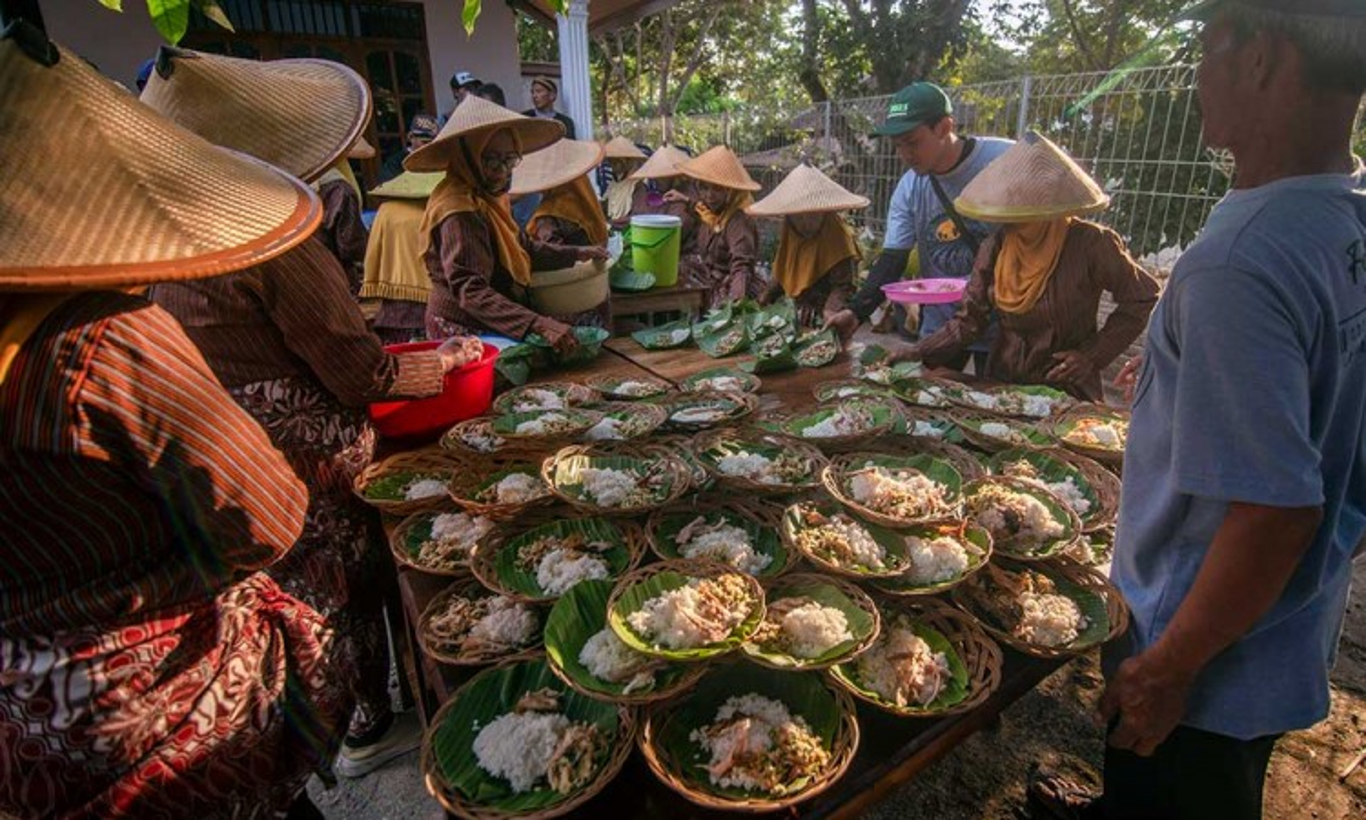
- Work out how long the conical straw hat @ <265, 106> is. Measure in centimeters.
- 40.3 centimeters.
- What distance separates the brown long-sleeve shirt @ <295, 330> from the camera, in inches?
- 52.3 inches.
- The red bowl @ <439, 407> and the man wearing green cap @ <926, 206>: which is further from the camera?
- The man wearing green cap.
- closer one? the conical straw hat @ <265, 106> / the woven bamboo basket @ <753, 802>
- The woven bamboo basket.
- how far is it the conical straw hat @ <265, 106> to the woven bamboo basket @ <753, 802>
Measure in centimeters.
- 144.5 centimeters.
